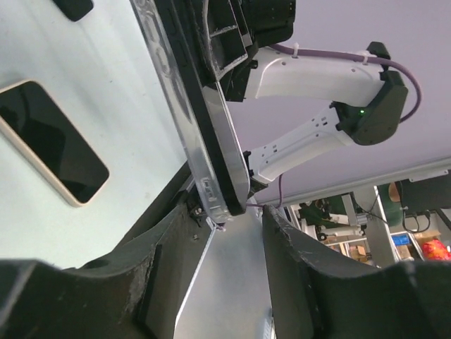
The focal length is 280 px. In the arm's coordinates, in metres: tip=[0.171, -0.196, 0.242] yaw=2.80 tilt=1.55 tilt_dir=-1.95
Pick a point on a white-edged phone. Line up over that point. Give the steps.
White-edged phone: pixel (35, 125)
Spot straight below the gripper: (224, 204)
Error right in the picture ≈ -0.028 m
Error up in the picture ≈ 0.151 m
Picture right, in the arm's axes = (cos(yaw), sin(yaw)) = (cos(2.80), sin(2.80)) = (-0.942, 0.335)
Picture up, in the arm's axes = (-sin(yaw), cos(yaw)) = (-0.335, -0.942)
Move = error right × picture right + error up × picture up = -0.028 × (-0.942, 0.335) + 0.151 × (-0.335, -0.942) = (-0.024, -0.152) m
Target = tip + move = (0.171, -0.196) + (-0.024, -0.152) = (0.147, -0.348) m
Length of the move = √((-0.024)² + (-0.152)²) = 0.154 m
Lined up before moving (within 0.02 m)? 0.154 ≥ 0.02, so no
